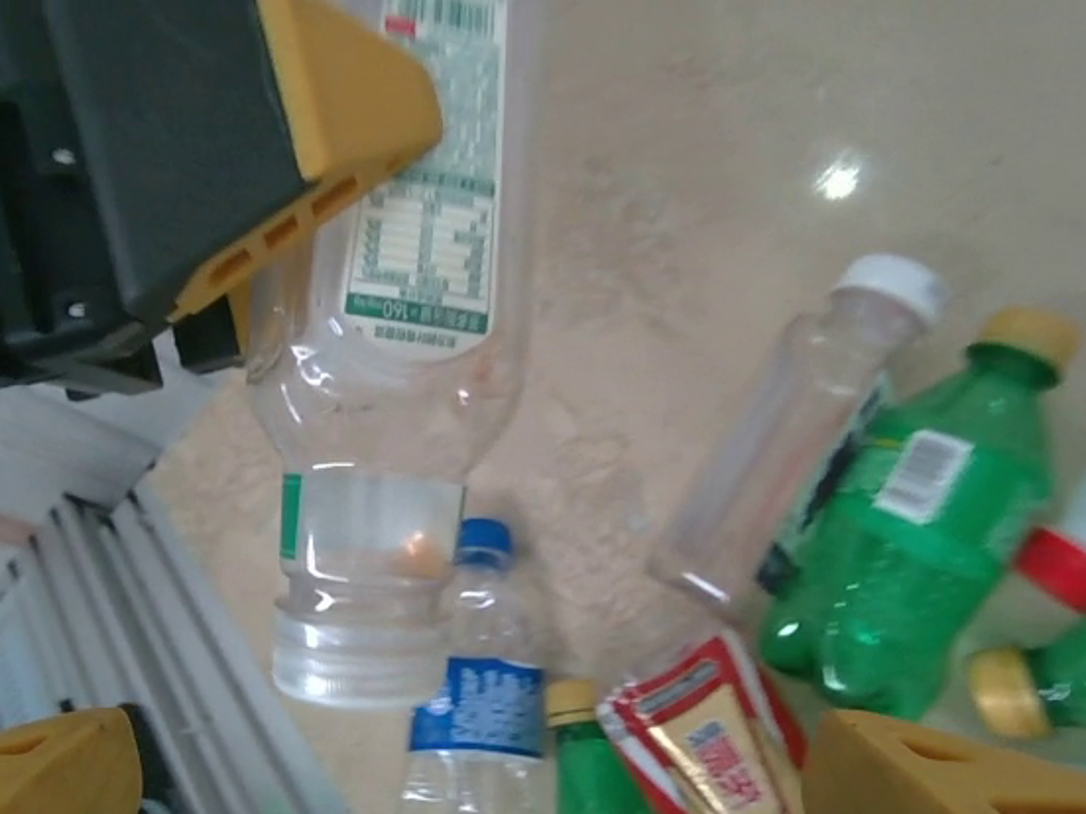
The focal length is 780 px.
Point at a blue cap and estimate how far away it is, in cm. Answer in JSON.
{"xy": [484, 541], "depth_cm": 38.2}
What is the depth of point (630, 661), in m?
0.353
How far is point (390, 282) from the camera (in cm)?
15.1
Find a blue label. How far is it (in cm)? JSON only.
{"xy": [484, 708], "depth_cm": 33.7}
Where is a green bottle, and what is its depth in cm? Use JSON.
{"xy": [931, 512], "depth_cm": 25.6}
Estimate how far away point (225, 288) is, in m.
0.145
